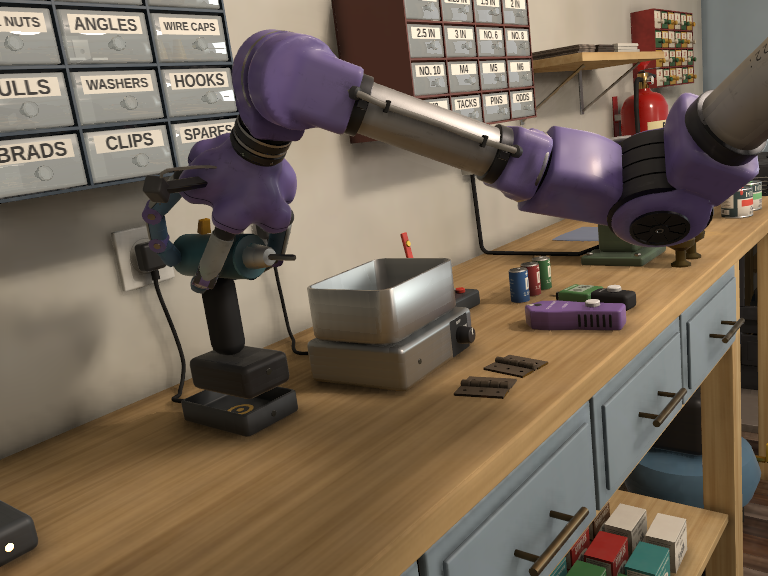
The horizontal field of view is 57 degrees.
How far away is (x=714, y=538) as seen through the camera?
1.57m

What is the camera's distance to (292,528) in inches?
24.89

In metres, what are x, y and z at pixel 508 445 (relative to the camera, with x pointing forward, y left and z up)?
(0.739, -0.130, -0.165)

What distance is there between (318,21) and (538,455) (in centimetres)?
86.0

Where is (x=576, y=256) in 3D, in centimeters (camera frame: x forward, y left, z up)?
(157.3, -42.8, 7.0)

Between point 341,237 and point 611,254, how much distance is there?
56.2 centimetres

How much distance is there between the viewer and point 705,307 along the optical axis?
51.45 inches

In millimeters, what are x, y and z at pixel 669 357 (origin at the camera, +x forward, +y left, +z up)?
(1150, -464, -113)

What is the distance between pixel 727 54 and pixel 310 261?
101.71 inches

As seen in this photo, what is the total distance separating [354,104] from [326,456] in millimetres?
369

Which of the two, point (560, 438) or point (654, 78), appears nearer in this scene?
point (560, 438)

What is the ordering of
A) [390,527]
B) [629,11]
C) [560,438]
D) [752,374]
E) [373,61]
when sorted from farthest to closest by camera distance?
1. [752,374]
2. [629,11]
3. [373,61]
4. [560,438]
5. [390,527]

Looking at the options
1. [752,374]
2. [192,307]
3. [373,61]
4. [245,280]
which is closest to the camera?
[192,307]

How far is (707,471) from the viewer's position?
1652 mm

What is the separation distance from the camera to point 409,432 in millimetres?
796

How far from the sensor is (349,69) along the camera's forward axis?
660 millimetres

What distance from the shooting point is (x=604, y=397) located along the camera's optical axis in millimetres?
958

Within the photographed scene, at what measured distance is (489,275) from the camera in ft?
4.92

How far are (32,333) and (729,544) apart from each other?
1.57 meters

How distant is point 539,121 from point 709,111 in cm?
135.0

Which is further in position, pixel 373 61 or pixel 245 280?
pixel 373 61

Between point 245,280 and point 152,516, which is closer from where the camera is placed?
point 152,516

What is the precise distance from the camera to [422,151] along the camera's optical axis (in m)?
0.71
